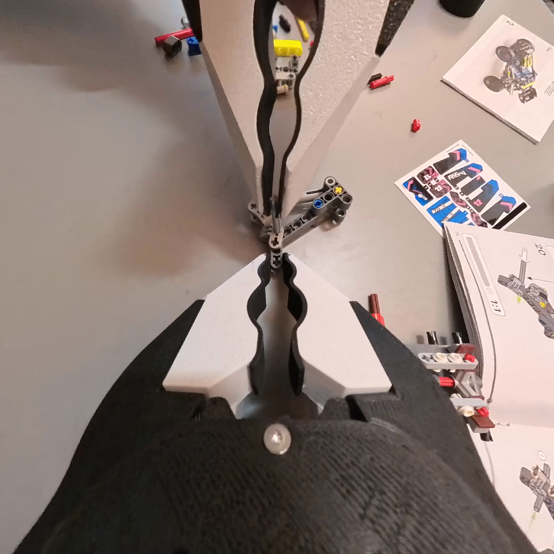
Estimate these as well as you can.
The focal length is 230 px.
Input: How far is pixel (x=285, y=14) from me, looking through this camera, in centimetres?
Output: Around 22.3 cm.
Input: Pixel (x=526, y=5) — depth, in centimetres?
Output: Around 26.7 cm.
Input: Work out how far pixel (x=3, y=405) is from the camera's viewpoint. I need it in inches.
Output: Around 4.7 in.
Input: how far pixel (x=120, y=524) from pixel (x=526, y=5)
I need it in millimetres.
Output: Around 525 mm.
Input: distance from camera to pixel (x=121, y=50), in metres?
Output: Around 0.191 m.
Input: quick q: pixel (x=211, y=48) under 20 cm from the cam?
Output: Yes.
